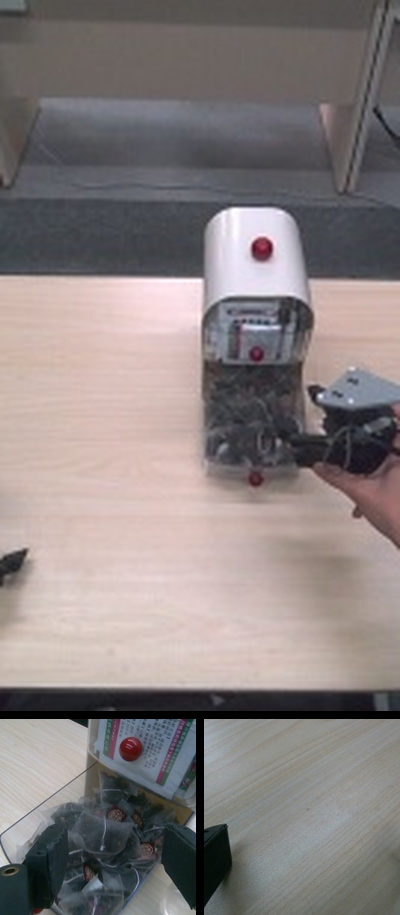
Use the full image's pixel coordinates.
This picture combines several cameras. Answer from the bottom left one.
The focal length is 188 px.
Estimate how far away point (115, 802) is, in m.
0.21
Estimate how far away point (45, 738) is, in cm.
42.6
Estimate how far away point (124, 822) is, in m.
0.19
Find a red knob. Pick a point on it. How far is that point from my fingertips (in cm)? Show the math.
Where the fingertips would meet: at (113, 832), depth ≈ 11.2 cm
Red knob: at (131, 748), depth ≈ 13.4 cm
Forward = object depth − fingertip depth = 13.4 − 11.2 = 2.2 cm
Right of the fingertips ≈ 1.5 cm
Down from the fingertips ≈ -5.9 cm
Total distance = √(forward² + right² + down²) = √(2.2² + 1.5² + (-5.9)²) = 6.5 cm
